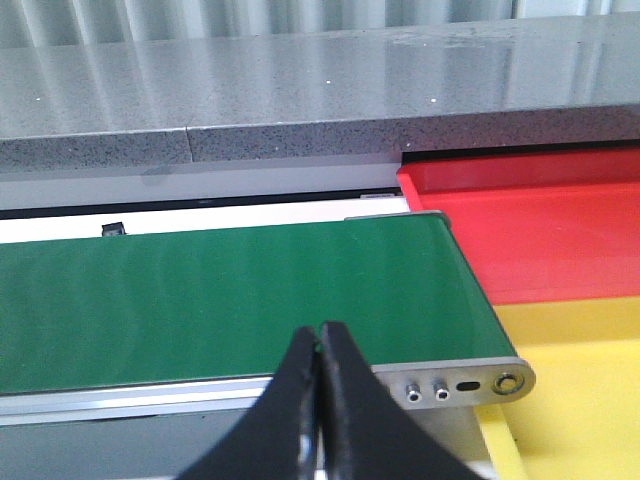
<question>The red tray at (545, 222) - right of the hand or not?</question>
<answer>Yes</answer>
<question>I need to center on the yellow tray at (574, 429). Shift left or right?</question>
<answer>Right</answer>
<question>On the wrist camera, does the arm need to shift up or down to be pointed dead at the yellow tray at (574, 429)?</question>
<answer>Down</answer>
